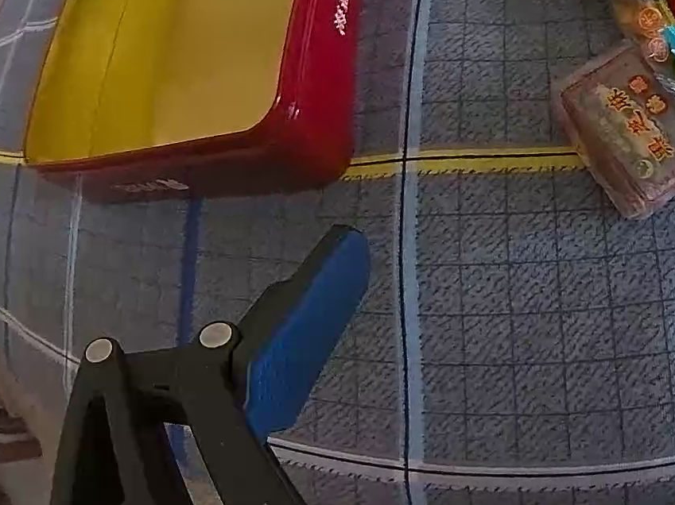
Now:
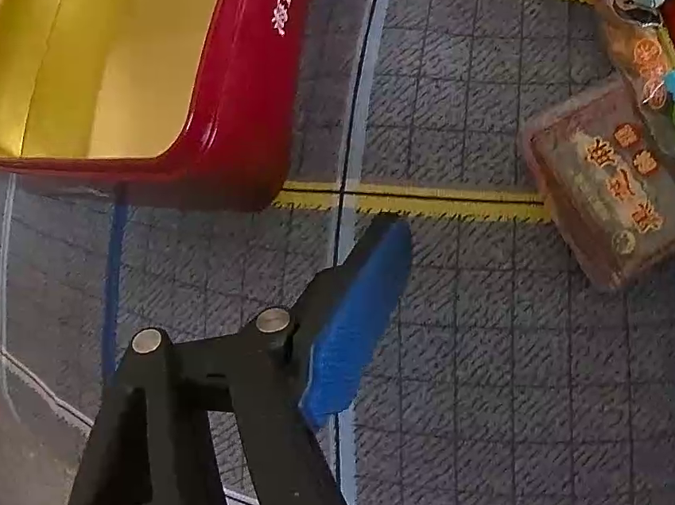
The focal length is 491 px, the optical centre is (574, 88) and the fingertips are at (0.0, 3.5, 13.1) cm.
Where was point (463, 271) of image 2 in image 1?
[512, 216]
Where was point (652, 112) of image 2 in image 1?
[657, 64]
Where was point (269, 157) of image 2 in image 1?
[339, 138]
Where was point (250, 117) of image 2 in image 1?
[323, 106]
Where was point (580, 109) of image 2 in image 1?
[598, 68]
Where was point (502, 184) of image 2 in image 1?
[540, 141]
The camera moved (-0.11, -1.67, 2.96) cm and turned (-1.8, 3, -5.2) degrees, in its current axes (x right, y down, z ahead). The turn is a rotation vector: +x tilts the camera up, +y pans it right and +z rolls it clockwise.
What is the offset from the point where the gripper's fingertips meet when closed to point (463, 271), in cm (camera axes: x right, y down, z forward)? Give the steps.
In image 1: (512, 216)
Lens distortion: too large to triangulate
Estimated depth ≈ 12.9 cm
Right of the camera ≈ -3.1 cm
Down from the camera ≈ 5.2 cm
Offset = (right, down, depth) − fingertips = (-3.1, 5.2, 12.9) − (0.0, 3.5, 13.1) = (-3.1, 1.7, -0.2) cm
Between the fingers? maybe
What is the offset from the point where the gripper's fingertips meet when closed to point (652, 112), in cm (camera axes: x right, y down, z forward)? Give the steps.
In image 1: (657, 64)
Lens distortion: small
With the camera's turn undone = (657, 64) rotated by (1.8, -3, 5.2) degrees = (633, 55)
Shift in y = 55 − 112 = -57 px
Pixels from centre = 55 − 88 = -33 px
Depth = (focal length × move down − pixels from centre × move ahead) / shift = (491 × (-1.67) − (-33) × 2.96) / (-57) = (-819.97 − (-97.68)) / (-57) = -722.29 / (-57) = 12.7 cm
Right of the camera = (x − centre x) × depth / focal length = (652 − 574) × 12.7 / 491 = 2.0 cm
Down from the camera = (y − centre y) × depth / focal length = (112 − 88) × 12.7 / 491 = 0.6 cm
Offset = (right, down, depth) − fingertips = (2.0, 0.6, 12.7) − (0.0, 3.5, 13.1) = (2.0, -2.9, -0.4) cm
Between the fingers? no
